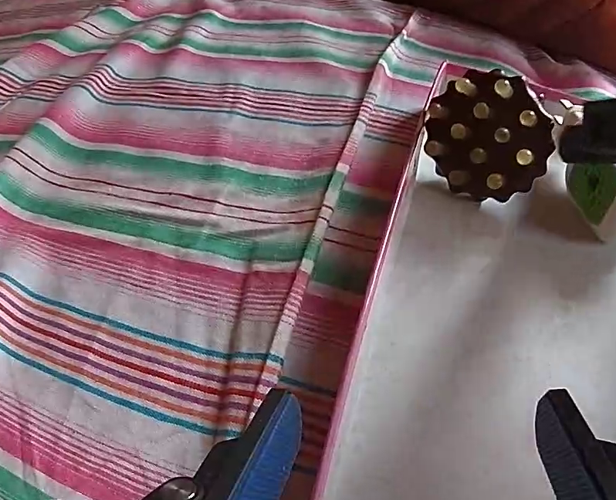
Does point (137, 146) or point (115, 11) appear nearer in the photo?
point (137, 146)

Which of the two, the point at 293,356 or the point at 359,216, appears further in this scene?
the point at 359,216

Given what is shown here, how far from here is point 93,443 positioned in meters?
0.156

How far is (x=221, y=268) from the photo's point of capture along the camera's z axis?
0.679 feet

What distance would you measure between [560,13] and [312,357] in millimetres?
346

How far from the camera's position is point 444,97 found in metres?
0.211

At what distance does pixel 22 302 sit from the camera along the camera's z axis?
0.643ft

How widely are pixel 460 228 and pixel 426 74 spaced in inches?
5.86

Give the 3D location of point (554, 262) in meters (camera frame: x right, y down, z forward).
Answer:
(0.113, 0.005, 0.198)

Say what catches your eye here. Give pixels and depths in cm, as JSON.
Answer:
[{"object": "massager", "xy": [490, 136], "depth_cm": 20.1}]

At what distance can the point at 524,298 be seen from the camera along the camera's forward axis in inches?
7.31

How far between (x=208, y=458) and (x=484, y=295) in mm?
137

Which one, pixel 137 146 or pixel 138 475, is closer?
pixel 138 475

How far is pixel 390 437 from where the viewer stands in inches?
5.95

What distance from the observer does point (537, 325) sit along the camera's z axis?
0.177m

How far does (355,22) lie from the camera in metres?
0.365

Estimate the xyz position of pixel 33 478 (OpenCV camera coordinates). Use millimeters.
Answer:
(-111, 82, 145)

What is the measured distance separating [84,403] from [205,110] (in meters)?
0.188
